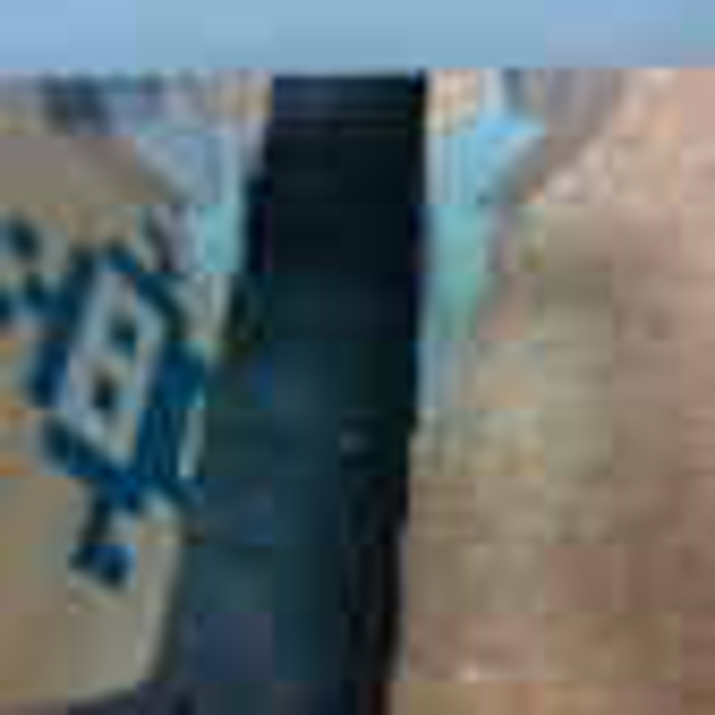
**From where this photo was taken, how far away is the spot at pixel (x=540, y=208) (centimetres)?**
About 32.4 centimetres.

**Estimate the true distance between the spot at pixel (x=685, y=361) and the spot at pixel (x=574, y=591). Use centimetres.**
About 7.9 centimetres.

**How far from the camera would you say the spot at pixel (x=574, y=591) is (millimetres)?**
About 250 millimetres.

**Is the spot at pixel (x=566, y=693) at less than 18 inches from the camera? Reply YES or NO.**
YES.

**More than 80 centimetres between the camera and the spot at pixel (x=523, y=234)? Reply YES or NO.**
NO.

